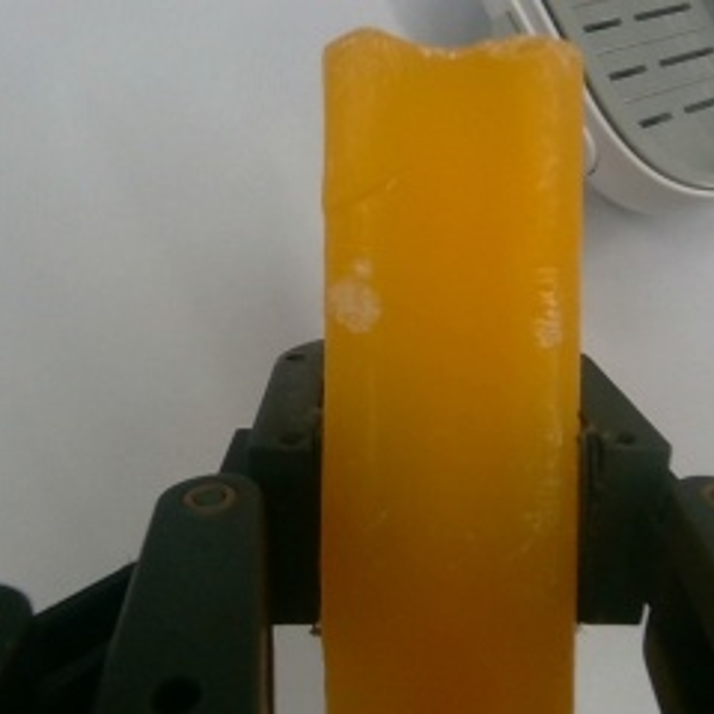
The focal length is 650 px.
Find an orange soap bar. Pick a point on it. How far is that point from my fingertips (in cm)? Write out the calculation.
Where the fingertips would meet: pixel (424, 394), depth ≈ 11.2 cm
Orange soap bar: pixel (450, 185), depth ≈ 7.5 cm
Forward = object depth − fingertip depth = 7.5 − 11.2 = -3.7 cm
Right of the fingertips ≈ 0.0 cm
Down from the fingertips ≈ -2.6 cm
Straight-line distance = √(forward² + right² + down²) = √((-3.7)² + 0.0² + (-2.6)²) = 4.5 cm
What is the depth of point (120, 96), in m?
0.220
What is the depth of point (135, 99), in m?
0.220
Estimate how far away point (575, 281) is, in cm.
7.8
